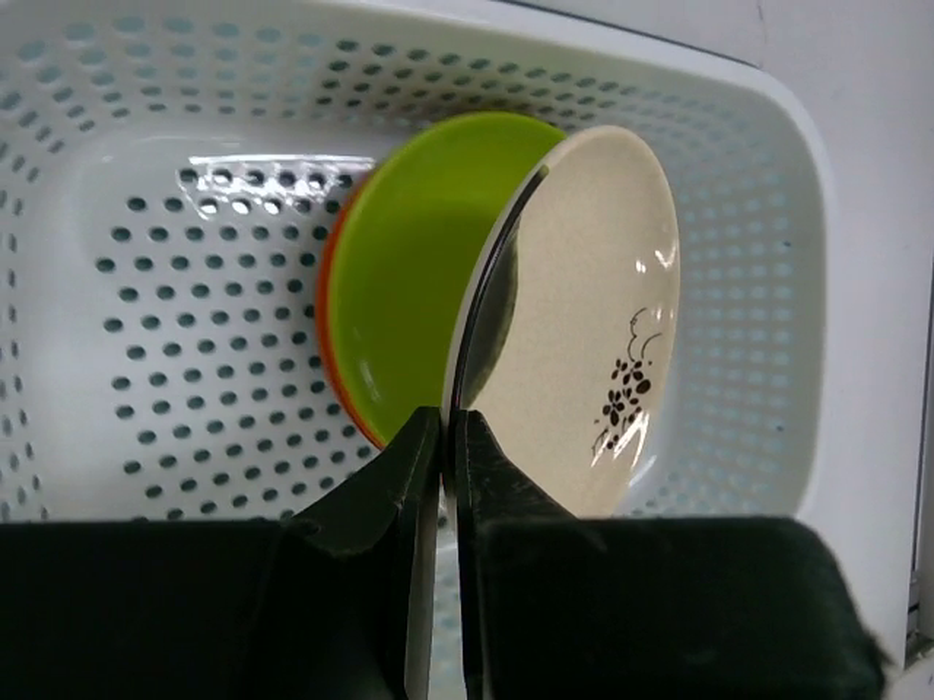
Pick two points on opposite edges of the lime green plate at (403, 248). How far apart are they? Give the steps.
Actual size ≈ 12.1 cm
Edges: (346, 408), (481, 112)
Size in pixels = √((481 - 346)² + (408 - 112)²) = 325 px
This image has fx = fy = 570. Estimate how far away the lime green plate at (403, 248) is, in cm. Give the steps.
Distance from the camera = focal length × actual size / size in pixels = 570 × 12.1 / 325 = 21.2 cm
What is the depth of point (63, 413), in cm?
19.7
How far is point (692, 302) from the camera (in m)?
0.331
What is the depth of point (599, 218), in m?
0.199
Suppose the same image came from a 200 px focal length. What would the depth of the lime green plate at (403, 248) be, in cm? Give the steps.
Distance from the camera = focal length × actual size / size in pixels = 200 × 12.1 / 325 = 7.4 cm
